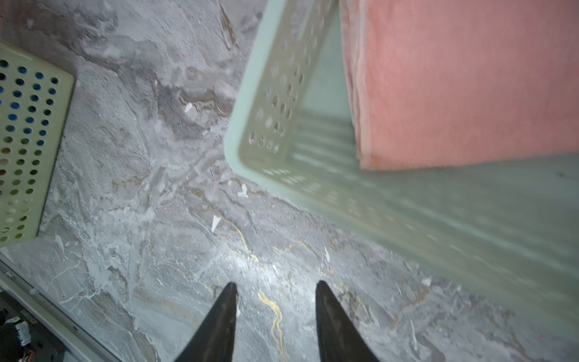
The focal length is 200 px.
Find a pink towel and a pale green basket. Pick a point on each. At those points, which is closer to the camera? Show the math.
Pink towel: pixel (463, 72), depth ≈ 14.2 cm
Pale green basket: pixel (51, 91), depth ≈ 28.9 cm
Comparison: 14.2 < 28.9
Closer: pink towel
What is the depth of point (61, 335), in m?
0.322
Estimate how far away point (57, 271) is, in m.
0.324
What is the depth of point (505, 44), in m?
0.133
